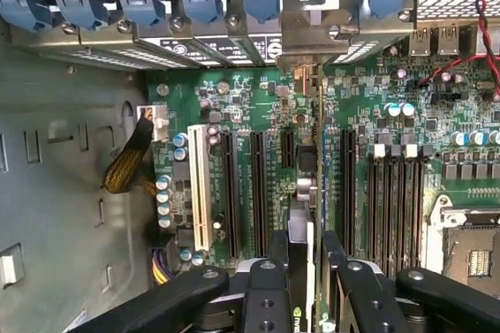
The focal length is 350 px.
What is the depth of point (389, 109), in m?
0.229
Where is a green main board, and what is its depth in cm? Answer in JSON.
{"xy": [489, 109], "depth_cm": 23.4}
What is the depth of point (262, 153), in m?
0.239
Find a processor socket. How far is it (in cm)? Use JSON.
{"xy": [480, 255], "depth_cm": 24.6}
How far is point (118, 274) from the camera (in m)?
0.209
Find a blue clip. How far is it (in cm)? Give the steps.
Location: (260, 9)
Edges: (244, 9), (279, 7)
Span in the image = sqrt((279 - 244)**2 + (9 - 7)**2) = 35 px
Physical span ~ 1.1 cm
Depth = focal length * physical span / span in the image = 350 * 1.1 / 35 = 11.0 cm
